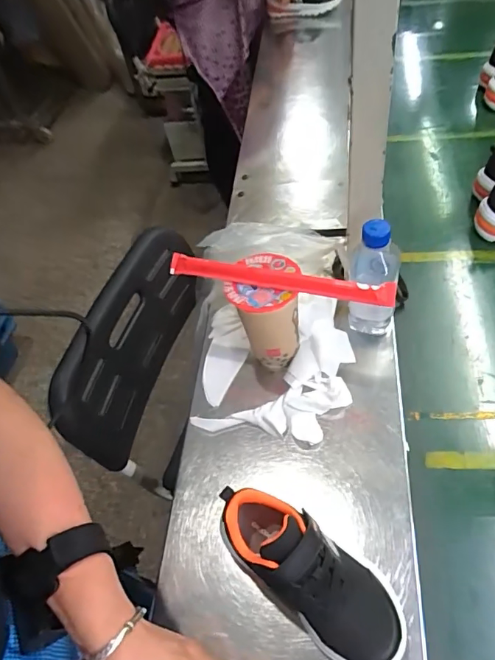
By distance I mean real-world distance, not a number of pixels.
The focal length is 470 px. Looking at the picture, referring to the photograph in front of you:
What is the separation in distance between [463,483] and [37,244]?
78.15 inches

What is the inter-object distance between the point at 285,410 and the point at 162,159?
1.74 metres

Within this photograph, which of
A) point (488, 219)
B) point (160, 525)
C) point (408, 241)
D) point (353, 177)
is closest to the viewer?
point (353, 177)

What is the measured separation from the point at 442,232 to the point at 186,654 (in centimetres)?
73.8

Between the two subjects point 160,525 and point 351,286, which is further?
point 160,525

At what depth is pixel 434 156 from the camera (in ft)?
2.88

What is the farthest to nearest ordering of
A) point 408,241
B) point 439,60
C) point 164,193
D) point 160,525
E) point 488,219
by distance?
point 164,193 > point 160,525 > point 439,60 > point 408,241 > point 488,219

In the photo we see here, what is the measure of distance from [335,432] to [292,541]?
0.18 metres

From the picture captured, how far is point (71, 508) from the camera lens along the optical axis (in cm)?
34.5

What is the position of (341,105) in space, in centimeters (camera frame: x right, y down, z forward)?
(19.5, -44.7, 97.2)

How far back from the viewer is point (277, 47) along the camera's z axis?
1.35 m

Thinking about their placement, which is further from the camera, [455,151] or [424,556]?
[455,151]

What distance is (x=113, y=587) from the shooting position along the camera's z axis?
1.067 feet

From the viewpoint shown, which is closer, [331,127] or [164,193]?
[331,127]

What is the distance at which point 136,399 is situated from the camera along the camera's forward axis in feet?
2.41

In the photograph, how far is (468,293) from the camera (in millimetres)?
673

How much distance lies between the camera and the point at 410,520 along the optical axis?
18.36 inches

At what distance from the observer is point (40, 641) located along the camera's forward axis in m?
0.34

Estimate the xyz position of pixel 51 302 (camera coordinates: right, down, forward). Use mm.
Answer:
(-717, -88, 1824)

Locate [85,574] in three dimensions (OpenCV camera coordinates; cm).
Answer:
(-11.1, 17.0, 32.0)

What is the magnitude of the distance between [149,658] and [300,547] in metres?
0.14

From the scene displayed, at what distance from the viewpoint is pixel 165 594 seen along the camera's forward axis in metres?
0.47

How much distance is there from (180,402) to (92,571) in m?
1.09
